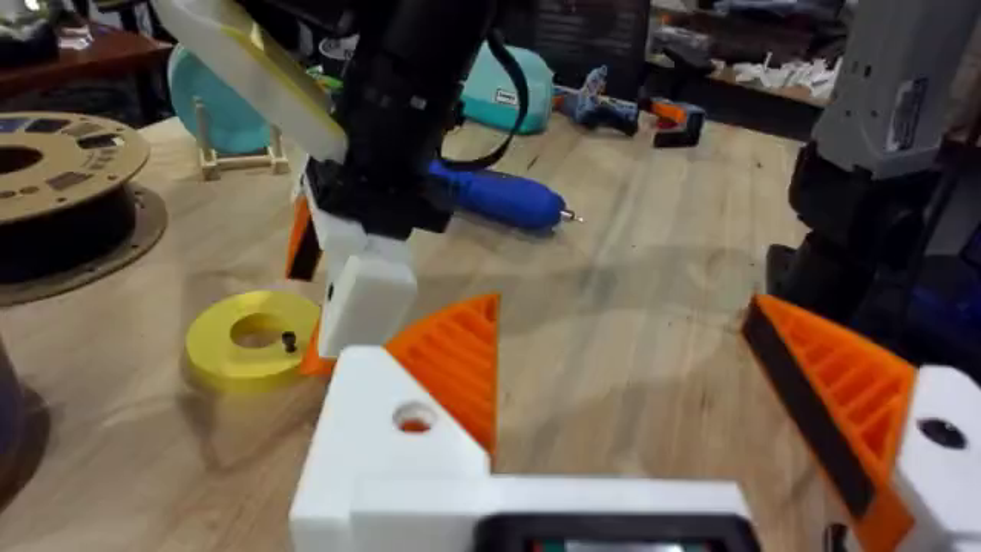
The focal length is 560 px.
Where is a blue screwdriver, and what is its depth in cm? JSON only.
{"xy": [509, 198], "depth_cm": 53.9}
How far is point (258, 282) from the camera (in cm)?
44.6
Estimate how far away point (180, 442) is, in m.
0.321
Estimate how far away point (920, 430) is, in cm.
14.6
